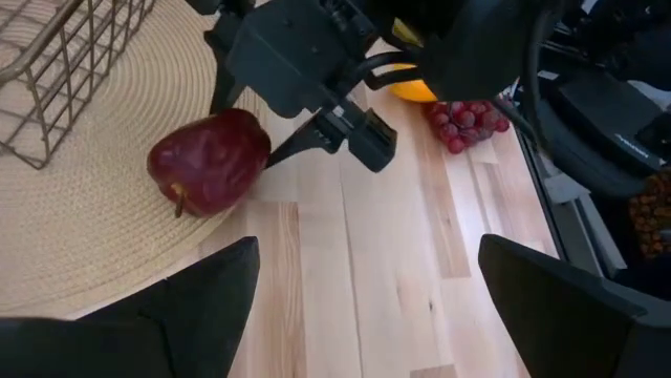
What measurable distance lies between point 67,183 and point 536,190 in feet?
1.611

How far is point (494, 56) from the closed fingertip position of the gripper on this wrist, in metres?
0.114

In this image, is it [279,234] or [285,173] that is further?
[285,173]

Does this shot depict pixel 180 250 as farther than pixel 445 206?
No

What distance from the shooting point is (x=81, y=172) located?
0.802 ft

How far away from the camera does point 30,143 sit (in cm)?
23.9

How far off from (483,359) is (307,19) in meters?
0.314

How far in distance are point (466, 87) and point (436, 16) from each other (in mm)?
38

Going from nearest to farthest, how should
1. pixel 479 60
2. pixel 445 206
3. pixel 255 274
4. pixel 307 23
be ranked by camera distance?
pixel 255 274 < pixel 479 60 < pixel 307 23 < pixel 445 206

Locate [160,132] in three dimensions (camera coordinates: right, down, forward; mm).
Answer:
(-147, -49, 279)

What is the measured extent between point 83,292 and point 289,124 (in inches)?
8.29

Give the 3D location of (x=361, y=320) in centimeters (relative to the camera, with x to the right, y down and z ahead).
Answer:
(1.9, 10.6, 28.0)

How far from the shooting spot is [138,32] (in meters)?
0.309

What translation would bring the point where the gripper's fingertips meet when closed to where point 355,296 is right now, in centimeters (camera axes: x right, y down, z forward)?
(0.5, 6.9, 17.7)

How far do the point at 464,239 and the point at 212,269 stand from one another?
323mm

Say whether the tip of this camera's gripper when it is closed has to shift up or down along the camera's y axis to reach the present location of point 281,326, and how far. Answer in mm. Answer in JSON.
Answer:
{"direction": "down", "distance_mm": 81}

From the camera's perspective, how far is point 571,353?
0.070 m

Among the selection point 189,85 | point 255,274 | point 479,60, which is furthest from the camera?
point 189,85

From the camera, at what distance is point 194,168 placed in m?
0.218

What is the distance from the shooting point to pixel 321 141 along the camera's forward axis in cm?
23.6

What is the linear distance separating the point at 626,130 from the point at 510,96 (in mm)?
841

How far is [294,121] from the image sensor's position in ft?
1.104

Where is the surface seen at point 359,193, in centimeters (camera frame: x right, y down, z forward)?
(2.0, 0.1, 33.1)

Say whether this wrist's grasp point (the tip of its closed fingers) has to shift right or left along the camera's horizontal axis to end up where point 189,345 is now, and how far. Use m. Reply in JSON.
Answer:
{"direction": "left", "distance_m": 0.040}

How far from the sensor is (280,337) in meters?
0.251

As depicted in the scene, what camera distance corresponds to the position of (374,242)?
0.315 metres

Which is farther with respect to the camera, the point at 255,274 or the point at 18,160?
the point at 18,160
